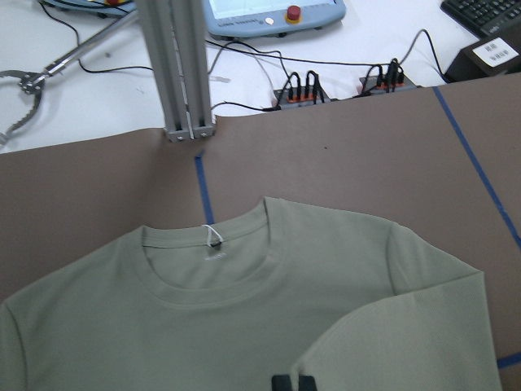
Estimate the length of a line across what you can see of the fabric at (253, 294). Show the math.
Actual size ≈ 56.1 cm
Edge pixels: (15, 294), (484, 294)
Size in the image = 484 - 15 = 469 px
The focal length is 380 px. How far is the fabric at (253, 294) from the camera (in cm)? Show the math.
Distance = focal length * actual size / size in the image = 380 * 56.1 / 469 = 45.5 cm
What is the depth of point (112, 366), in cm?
40.2
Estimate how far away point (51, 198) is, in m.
0.48
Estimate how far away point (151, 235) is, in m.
0.47
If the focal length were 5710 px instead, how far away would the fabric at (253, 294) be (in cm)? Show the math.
Distance = focal length * actual size / size in the image = 5710 * 56.1 / 469 = 683.0 cm
